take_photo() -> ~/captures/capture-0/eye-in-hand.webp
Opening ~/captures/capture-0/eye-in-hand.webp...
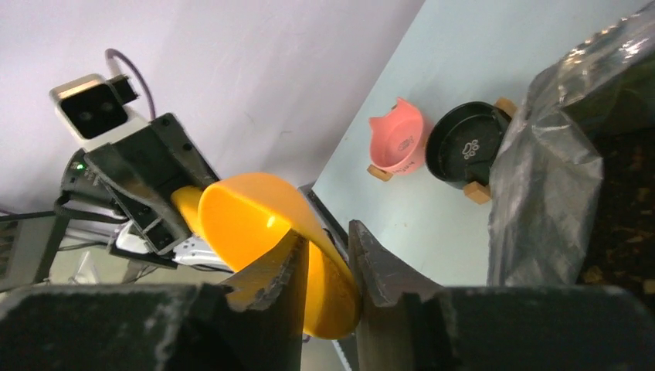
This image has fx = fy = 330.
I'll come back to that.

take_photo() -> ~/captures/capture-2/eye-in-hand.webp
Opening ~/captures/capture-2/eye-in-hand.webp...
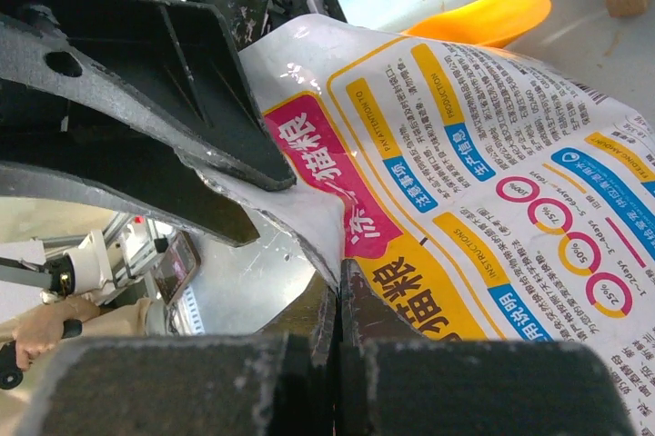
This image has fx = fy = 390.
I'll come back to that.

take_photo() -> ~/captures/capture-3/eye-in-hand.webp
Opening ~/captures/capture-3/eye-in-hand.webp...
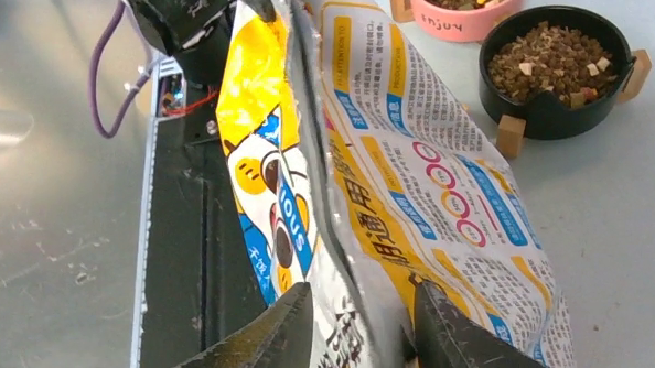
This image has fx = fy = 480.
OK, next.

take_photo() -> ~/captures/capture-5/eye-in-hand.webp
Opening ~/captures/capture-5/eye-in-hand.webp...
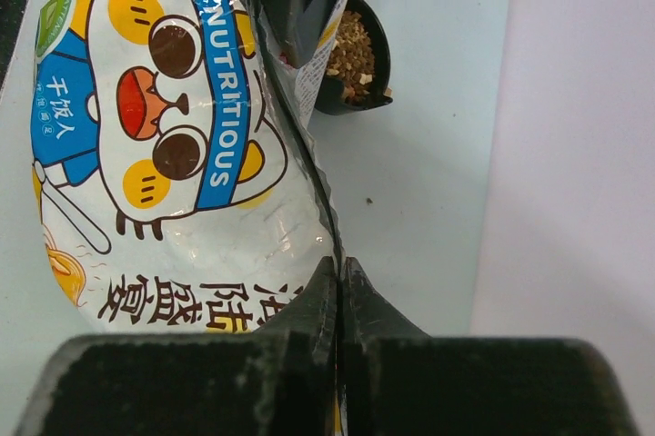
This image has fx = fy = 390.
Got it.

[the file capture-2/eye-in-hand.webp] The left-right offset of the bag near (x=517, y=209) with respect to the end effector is 8 centimetres right.
